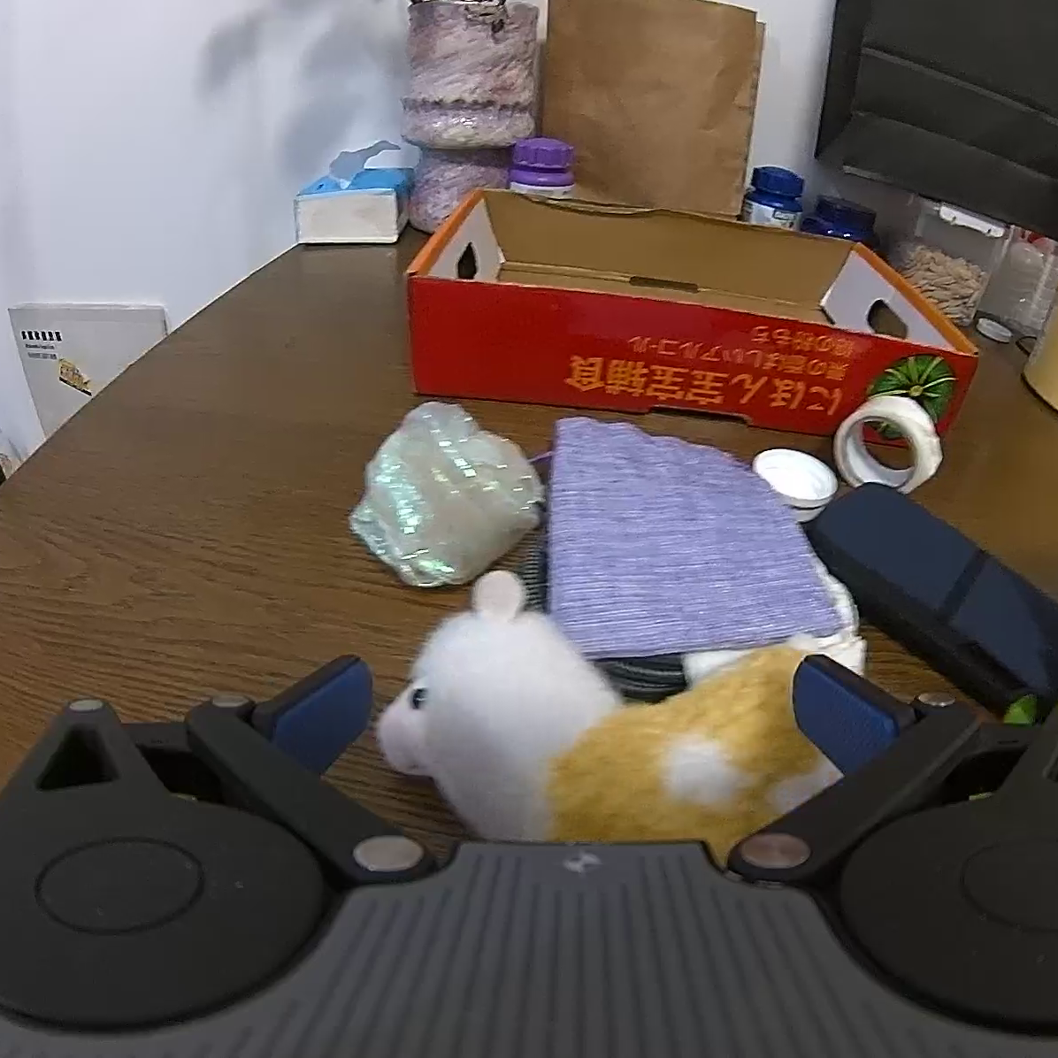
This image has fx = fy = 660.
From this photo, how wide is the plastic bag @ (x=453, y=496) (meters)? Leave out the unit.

0.060

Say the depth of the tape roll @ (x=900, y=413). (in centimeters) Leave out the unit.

30.2

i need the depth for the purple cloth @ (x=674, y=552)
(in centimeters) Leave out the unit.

23.6

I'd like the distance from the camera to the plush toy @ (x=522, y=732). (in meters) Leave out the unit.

0.152

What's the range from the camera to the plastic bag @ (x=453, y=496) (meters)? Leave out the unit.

0.223

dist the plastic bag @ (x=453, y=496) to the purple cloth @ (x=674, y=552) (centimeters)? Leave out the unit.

8.1

